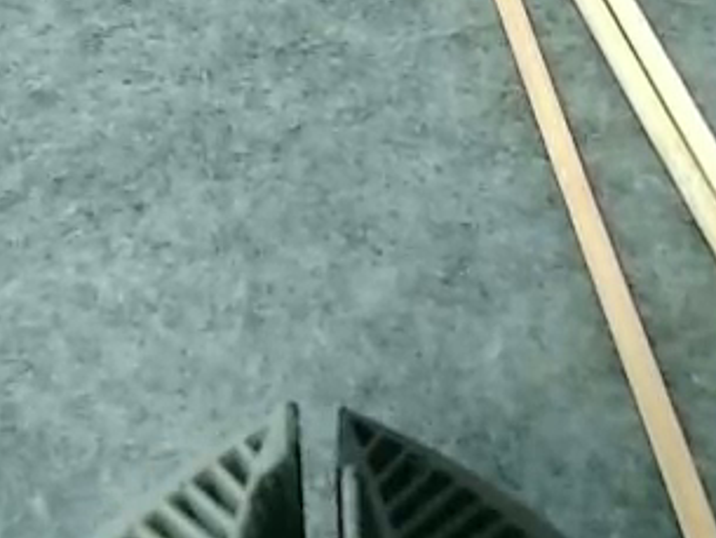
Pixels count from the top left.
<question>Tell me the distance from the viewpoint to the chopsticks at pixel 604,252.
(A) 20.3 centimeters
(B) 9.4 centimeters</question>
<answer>A</answer>
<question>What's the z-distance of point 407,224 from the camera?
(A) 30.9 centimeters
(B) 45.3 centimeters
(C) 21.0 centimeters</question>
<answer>C</answer>
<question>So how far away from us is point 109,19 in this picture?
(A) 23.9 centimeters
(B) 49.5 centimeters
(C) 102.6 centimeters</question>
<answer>A</answer>
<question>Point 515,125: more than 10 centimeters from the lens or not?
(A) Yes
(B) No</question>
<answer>A</answer>
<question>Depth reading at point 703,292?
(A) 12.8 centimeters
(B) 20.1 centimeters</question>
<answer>B</answer>
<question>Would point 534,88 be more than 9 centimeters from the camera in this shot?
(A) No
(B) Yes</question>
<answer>B</answer>
